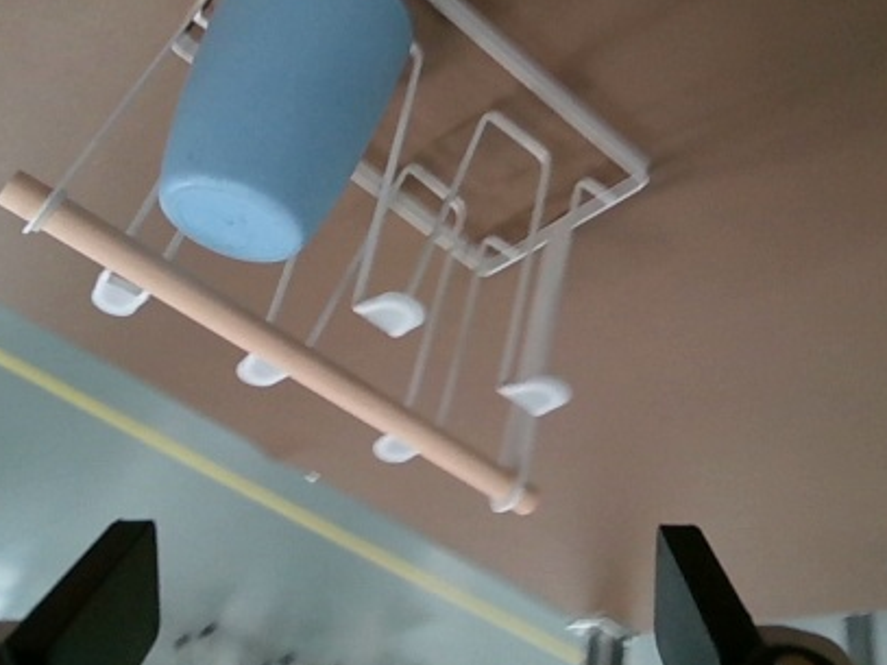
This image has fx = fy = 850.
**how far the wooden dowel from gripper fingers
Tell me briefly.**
Distance from the fingertips to the wooden dowel: 7.5 inches.

